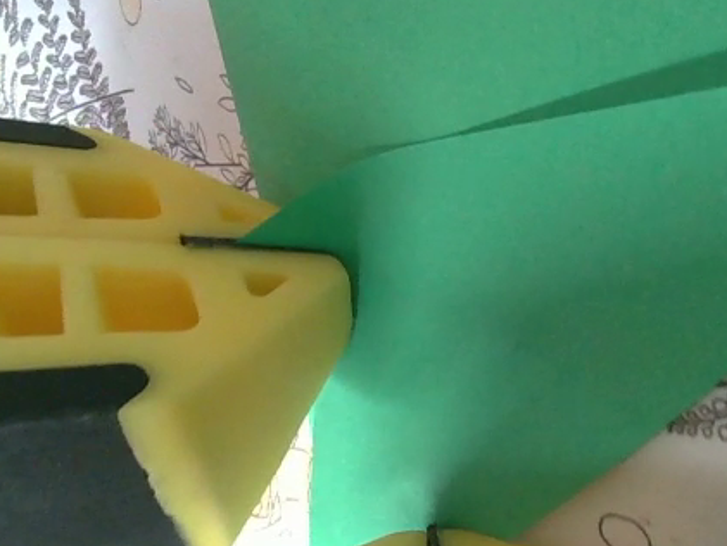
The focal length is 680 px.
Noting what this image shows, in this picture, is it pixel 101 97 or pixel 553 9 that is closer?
pixel 553 9

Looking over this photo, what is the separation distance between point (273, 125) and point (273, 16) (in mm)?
15

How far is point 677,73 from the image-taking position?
0.054 m

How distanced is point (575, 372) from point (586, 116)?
0.085 feet

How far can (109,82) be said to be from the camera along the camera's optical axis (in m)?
0.144

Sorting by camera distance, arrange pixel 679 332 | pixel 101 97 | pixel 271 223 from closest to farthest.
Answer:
pixel 679 332, pixel 271 223, pixel 101 97

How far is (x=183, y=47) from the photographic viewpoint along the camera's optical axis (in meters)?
0.117

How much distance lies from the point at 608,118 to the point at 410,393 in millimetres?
45

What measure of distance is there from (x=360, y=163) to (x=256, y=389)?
2.9cm

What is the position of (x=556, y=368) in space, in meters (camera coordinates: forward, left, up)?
(0.070, -0.021, -0.010)

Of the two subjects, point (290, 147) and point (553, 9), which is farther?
point (290, 147)

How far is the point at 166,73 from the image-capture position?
0.124m

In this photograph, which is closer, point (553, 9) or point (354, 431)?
point (553, 9)

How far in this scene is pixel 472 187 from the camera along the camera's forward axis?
7.2cm

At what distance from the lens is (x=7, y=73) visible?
19.4cm

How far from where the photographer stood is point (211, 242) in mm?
83

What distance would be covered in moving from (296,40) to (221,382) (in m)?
0.048

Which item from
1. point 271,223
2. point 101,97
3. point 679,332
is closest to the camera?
point 679,332

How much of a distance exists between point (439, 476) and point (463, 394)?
14 mm

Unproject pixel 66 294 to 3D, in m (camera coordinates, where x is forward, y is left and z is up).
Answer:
(0.070, 0.029, -0.002)

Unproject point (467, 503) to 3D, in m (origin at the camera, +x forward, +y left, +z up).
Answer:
(0.086, -0.013, -0.030)

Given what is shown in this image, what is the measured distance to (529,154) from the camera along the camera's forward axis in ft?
0.217

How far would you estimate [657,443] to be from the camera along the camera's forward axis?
2.58 inches
